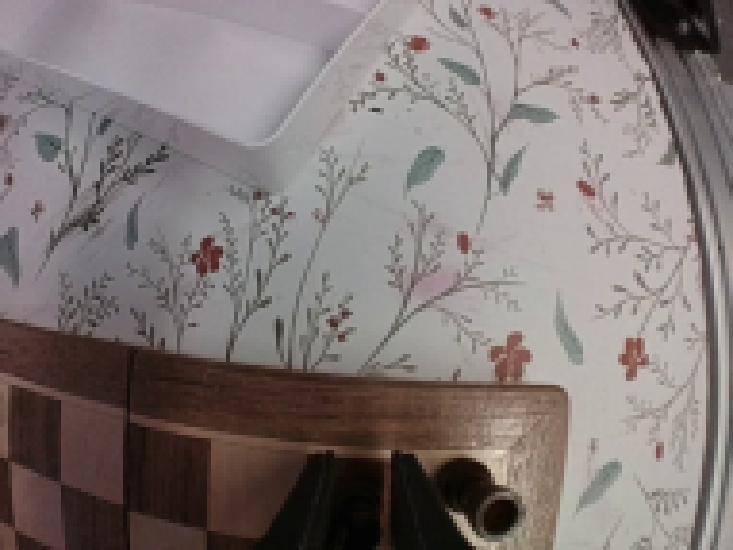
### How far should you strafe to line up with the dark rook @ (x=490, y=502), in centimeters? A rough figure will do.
Right by 3 cm

